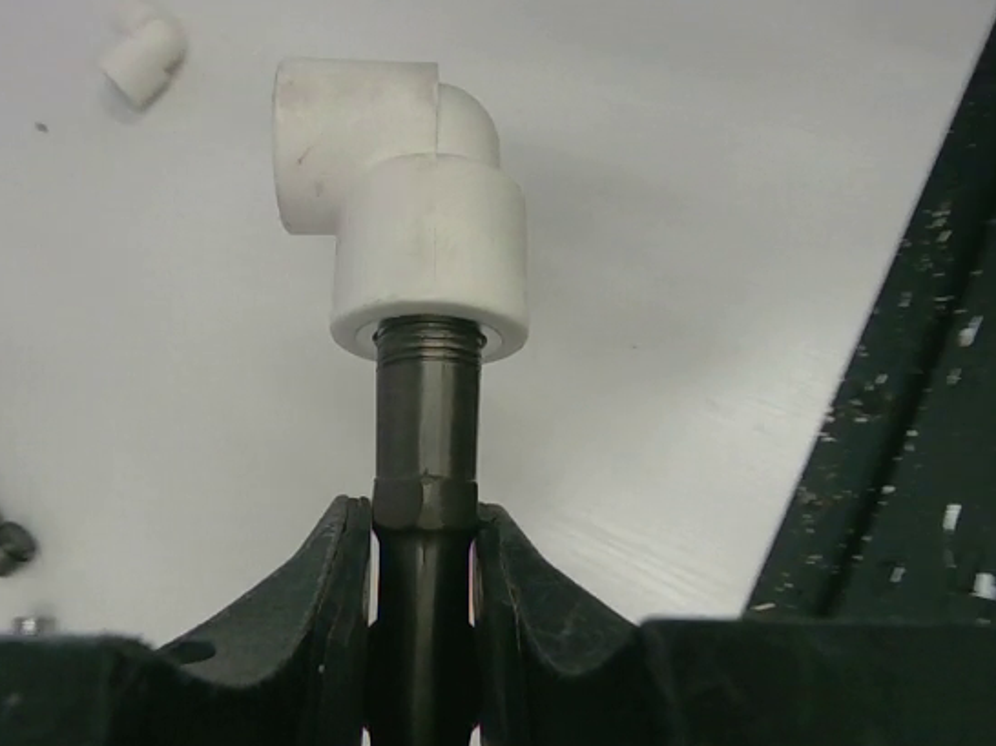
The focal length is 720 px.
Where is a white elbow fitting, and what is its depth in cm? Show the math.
Pixel: (385, 150)
Edge pixels: (280, 209), (524, 209)
Span in the image = 524 - 280 = 244 px
Actual span ≈ 4.6 cm
Distance from the camera = focal length * actual span / span in the image = 720 * 4.6 / 244 = 13.6 cm
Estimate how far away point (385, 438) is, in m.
0.132
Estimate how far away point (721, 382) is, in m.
0.369
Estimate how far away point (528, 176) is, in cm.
41.2
